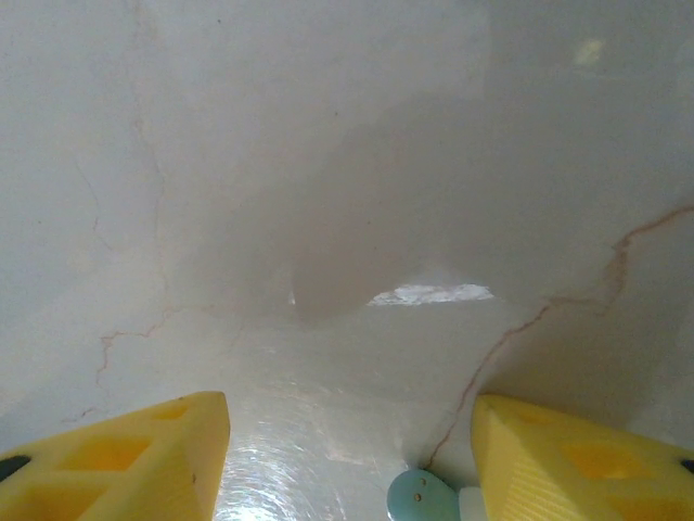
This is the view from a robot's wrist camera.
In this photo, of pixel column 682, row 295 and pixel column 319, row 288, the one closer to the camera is pixel column 682, row 295.
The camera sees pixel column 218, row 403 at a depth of 88 millimeters.
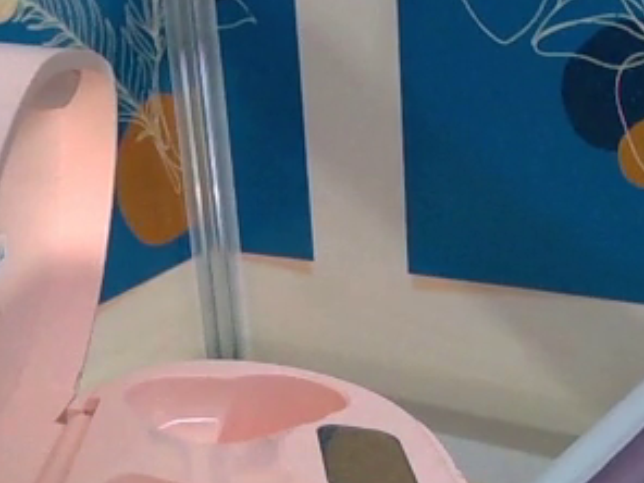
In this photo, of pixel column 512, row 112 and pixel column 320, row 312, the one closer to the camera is pixel column 512, row 112.
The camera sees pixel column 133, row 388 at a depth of 90 millimeters.
